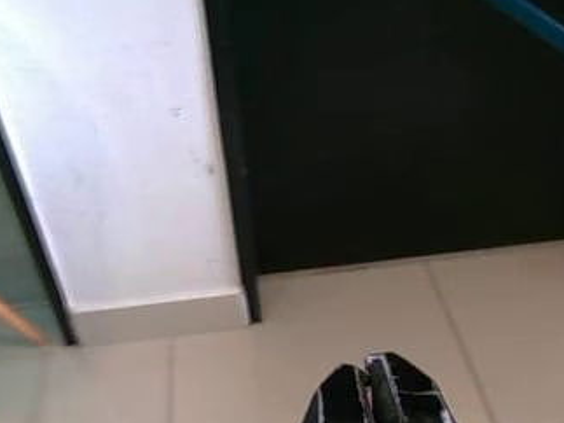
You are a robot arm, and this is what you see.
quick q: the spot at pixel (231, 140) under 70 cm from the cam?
no
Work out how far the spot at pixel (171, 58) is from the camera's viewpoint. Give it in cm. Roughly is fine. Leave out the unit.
109
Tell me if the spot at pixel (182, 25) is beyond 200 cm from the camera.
no
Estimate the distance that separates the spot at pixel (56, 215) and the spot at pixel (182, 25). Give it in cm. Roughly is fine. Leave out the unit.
39
